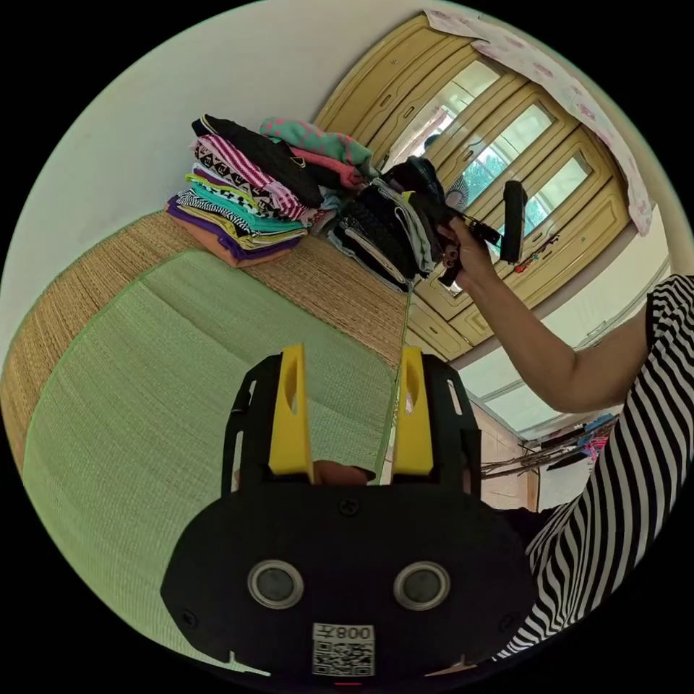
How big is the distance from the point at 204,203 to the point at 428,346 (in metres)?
1.78

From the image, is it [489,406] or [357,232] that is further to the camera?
[489,406]

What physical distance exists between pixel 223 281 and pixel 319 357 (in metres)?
0.34

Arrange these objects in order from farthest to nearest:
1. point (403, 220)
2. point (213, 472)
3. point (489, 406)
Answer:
point (489, 406), point (403, 220), point (213, 472)

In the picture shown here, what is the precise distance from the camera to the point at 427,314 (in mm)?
1477

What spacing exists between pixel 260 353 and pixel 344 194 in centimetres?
82.2

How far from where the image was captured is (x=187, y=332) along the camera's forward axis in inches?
14.30

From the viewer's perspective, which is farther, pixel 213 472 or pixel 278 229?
pixel 278 229

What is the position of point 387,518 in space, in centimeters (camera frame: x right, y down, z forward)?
(1.0, 4.5, 4.4)

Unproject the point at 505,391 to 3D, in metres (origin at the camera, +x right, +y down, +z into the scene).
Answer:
(1.735, 0.418, 1.862)

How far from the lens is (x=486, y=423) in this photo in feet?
7.49

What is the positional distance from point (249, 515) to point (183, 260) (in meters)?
0.65

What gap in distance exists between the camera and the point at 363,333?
0.65 m

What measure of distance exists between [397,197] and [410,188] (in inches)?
2.42

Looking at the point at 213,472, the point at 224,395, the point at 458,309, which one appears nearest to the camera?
the point at 213,472

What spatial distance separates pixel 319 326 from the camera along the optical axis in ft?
1.87

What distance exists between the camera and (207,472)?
0.27 metres

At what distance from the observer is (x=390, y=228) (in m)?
0.73

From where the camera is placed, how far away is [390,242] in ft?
2.52

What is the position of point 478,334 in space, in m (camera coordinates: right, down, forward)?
(1.080, -0.164, 1.507)

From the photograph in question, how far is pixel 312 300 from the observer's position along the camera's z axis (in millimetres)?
604

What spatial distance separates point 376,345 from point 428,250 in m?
0.45

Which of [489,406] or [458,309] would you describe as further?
[489,406]
